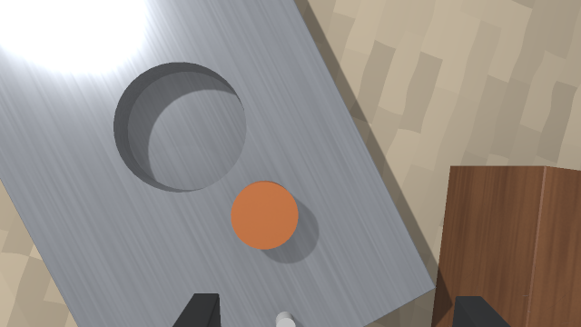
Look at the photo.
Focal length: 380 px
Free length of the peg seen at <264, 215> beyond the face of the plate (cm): 1.4 centimeters
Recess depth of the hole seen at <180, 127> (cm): 1.5 centimeters
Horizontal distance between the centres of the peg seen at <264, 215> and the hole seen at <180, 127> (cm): 4.5 centimeters
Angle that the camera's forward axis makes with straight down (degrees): 4 deg
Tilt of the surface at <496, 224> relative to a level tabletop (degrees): 90 deg
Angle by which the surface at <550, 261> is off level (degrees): 0 deg
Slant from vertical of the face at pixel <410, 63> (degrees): 90 deg
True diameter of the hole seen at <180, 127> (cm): 5.0 centimeters
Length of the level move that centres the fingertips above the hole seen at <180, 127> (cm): 7.4 centimeters
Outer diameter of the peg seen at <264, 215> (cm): 2.4 centimeters
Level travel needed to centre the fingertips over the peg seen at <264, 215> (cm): 2.9 centimeters
